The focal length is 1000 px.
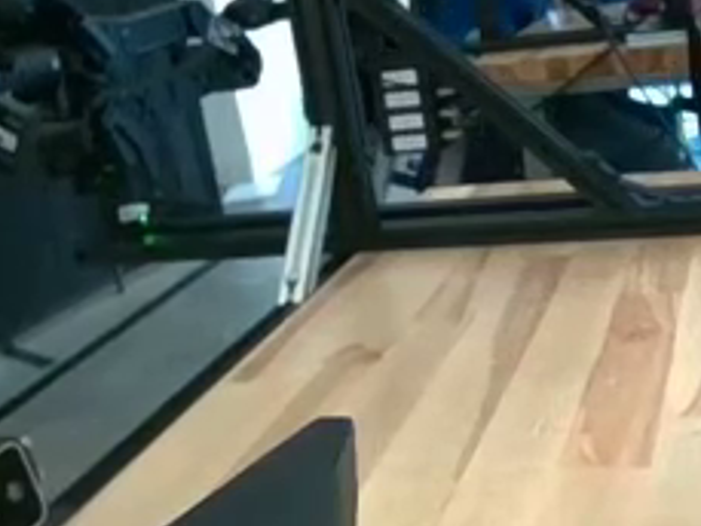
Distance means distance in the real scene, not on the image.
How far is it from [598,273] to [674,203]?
10.2 centimetres

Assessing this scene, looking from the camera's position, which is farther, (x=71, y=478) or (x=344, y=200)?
(x=344, y=200)

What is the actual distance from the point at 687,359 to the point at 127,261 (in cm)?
57.5

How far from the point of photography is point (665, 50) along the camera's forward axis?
1.817 meters

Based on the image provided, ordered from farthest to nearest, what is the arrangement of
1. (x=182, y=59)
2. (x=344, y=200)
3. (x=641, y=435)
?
(x=182, y=59) → (x=344, y=200) → (x=641, y=435)

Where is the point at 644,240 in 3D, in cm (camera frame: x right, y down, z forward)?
(22.8, -1.8, 74.8)

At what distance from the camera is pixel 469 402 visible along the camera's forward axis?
54.5cm

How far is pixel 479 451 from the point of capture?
49.1 centimetres

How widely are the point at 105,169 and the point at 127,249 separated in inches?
2.95

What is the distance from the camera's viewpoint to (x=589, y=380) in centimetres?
54.0

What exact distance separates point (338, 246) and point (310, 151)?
0.083 meters

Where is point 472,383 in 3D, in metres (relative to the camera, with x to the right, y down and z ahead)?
(0.072, 0.070, 0.565)

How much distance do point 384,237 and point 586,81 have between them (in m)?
1.211

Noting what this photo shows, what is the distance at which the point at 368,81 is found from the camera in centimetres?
87.0

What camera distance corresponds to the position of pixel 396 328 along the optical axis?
2.205ft

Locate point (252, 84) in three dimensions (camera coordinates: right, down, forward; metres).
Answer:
(-0.100, -0.191, 1.099)

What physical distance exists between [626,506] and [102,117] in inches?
26.08

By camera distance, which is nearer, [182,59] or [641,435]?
[641,435]

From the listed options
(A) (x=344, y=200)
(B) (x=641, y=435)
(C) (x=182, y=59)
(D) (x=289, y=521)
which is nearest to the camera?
(D) (x=289, y=521)

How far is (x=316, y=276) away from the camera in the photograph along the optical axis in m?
0.805

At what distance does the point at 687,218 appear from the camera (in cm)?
73.6

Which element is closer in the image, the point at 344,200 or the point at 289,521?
the point at 289,521

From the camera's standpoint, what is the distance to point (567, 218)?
77.9cm
